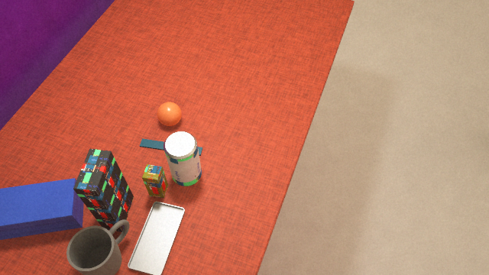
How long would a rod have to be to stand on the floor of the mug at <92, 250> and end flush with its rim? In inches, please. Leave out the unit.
3

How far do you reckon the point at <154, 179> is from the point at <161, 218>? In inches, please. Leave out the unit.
4

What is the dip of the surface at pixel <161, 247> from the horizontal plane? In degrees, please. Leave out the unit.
0

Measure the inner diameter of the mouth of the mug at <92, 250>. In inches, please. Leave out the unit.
3

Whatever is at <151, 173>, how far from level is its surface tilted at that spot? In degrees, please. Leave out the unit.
0

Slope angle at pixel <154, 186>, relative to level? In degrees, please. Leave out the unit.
90

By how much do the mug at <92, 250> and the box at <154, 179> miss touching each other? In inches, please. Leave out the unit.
3

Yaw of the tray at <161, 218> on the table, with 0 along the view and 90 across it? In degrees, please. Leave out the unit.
14

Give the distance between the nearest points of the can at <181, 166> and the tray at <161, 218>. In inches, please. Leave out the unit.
2

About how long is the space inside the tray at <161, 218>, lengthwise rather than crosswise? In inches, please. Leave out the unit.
6

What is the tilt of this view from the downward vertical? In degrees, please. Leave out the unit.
34

